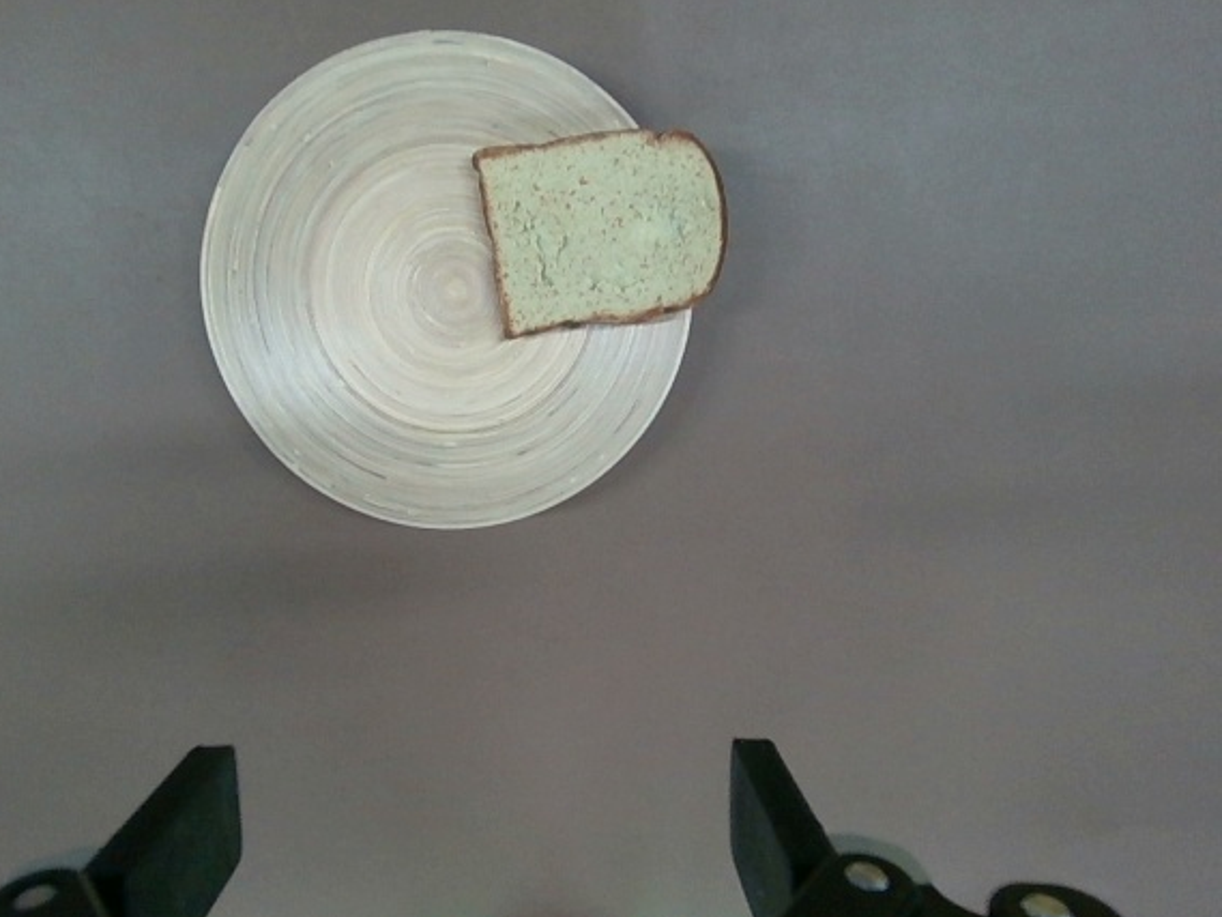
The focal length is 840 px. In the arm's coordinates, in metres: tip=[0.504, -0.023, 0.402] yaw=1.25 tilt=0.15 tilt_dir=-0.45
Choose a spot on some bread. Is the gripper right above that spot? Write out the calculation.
Bread: pixel (604, 220)
Spot straight below the gripper: (536, 399)
Error right in the image ≈ 0.043 m
Error up in the image ≈ 0.112 m
Image right, in the arm's axes = (cos(yaw), sin(yaw)) = (cos(1.25), sin(1.25)) = (0.315, 0.949)
Image up, in the arm's axes = (-sin(yaw), cos(yaw)) = (-0.949, 0.315)
Move = error right × image right + error up × image up = 0.043 × (0.315, 0.949) + 0.112 × (-0.949, 0.315) = (-0.093, 0.076) m
New position = tip + move = (0.504, -0.023) + (-0.093, 0.076) = (0.411, 0.053) m
Length of the move = √((-0.093)² + 0.076²) = 0.120 m
Lined up (within 0.02 m)? 0.120 ≥ 0.02, so no
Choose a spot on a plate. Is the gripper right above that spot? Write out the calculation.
Plate: pixel (366, 357)
Spot straight below the gripper: (536, 399)
Error right in the image ≈ -0.111 m
Error up in the image ≈ 0.029 m
Image right, in the arm's axes = (cos(yaw), sin(yaw)) = (cos(1.25), sin(1.25)) = (0.315, 0.949)
Image up, in the arm's axes = (-sin(yaw), cos(yaw)) = (-0.949, 0.315)
Move = error right × image right + error up × image up = -0.111 × (0.315, 0.949) + 0.029 × (-0.949, 0.315) = (-0.062, -0.096) m
New position = tip + move = (0.504, -0.023) + (-0.062, -0.096) = (0.442, -0.119) m
Length of the move = √((-0.062)² + (-0.096)²) = 0.114 m
Lined up (within 0.02 m)? 0.114 ≥ 0.02, so no
